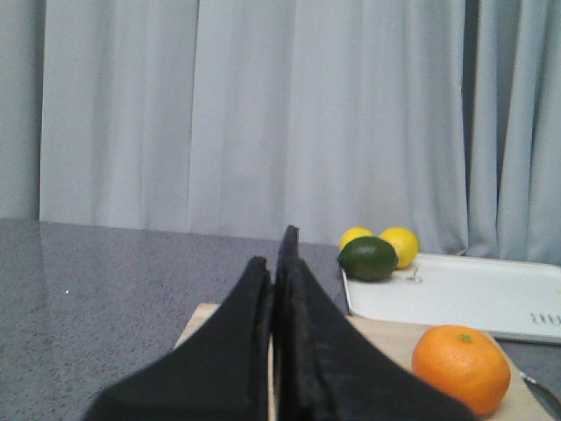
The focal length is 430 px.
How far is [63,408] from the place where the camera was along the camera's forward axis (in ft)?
1.152

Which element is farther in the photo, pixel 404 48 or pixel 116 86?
pixel 116 86

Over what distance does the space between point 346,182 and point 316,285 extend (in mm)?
708

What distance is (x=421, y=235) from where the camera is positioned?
820mm

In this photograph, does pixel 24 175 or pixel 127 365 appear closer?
pixel 127 365

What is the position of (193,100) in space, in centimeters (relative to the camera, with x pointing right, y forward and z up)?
(-16.1, 79.0, 16.6)

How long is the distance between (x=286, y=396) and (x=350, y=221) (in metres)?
0.743

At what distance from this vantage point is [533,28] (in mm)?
727

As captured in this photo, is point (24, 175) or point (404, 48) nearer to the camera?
point (404, 48)

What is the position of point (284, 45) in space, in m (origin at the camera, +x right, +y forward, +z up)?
(0.006, 0.772, 0.261)

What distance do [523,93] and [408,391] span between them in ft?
2.674

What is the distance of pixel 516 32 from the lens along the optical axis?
736mm

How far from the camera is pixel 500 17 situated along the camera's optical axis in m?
0.737

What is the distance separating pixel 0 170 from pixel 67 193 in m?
0.130

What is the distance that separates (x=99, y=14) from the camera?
0.777m

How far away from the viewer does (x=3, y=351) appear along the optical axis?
42.2cm

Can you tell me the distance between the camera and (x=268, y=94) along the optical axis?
0.785 metres
